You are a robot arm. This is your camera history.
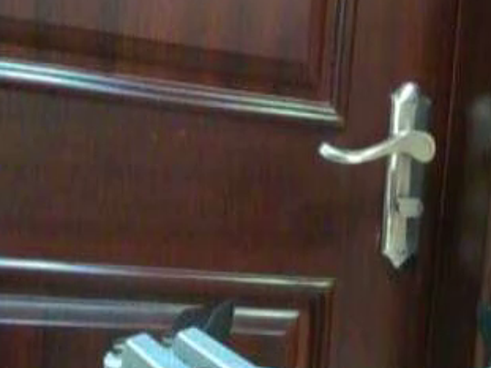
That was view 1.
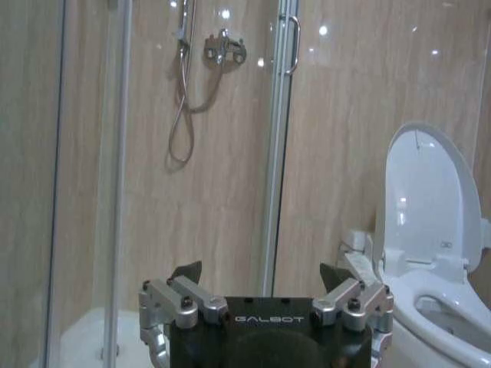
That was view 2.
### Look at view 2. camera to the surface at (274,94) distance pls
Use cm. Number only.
89.8

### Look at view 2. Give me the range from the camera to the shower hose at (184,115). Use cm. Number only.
122.4

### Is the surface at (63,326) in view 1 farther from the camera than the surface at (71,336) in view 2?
No.

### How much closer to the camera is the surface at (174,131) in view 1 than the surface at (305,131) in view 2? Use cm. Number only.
74.8

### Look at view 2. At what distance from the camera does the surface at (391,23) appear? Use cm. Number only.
129.2

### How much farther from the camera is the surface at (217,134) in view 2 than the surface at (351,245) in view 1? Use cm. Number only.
69.0

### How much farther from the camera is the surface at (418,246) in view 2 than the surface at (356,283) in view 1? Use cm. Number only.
46.4

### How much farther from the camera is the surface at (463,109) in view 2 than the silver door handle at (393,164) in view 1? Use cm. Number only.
79.0

